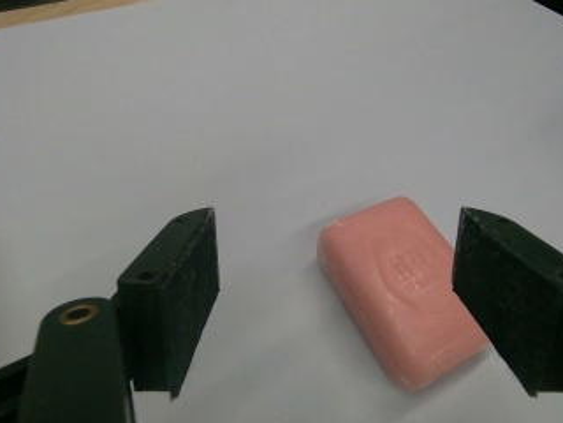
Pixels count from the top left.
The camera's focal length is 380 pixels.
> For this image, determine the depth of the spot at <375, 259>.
Roughly 16.2 centimeters.
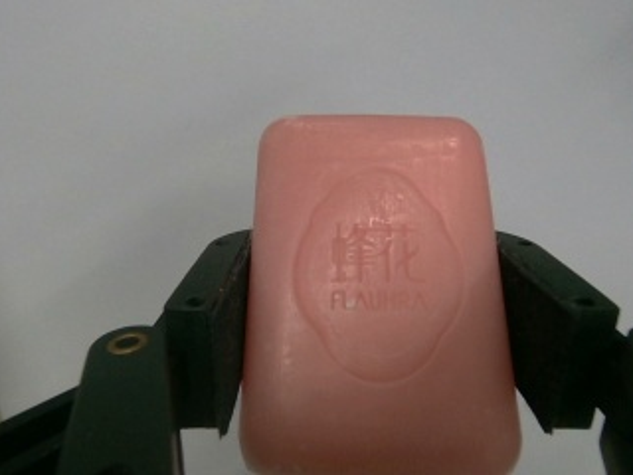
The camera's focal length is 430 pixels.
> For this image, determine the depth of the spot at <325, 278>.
Roughly 7.1 centimeters.
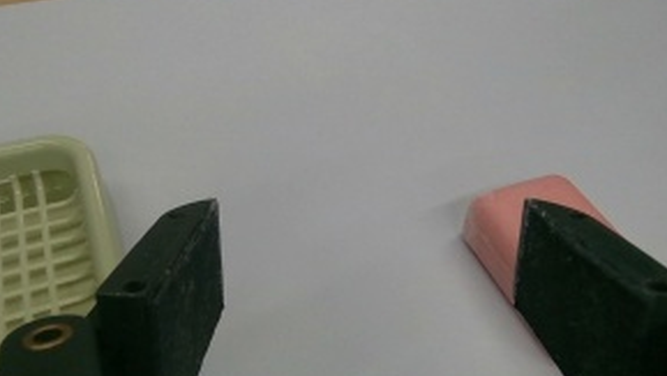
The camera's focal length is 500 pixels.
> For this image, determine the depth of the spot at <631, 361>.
Roughly 7.0 centimeters.
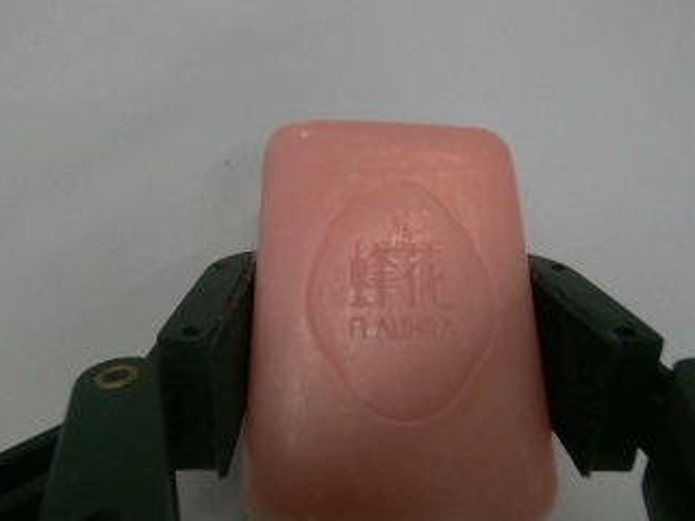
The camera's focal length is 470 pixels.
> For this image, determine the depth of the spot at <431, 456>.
Roughly 6.8 centimeters.
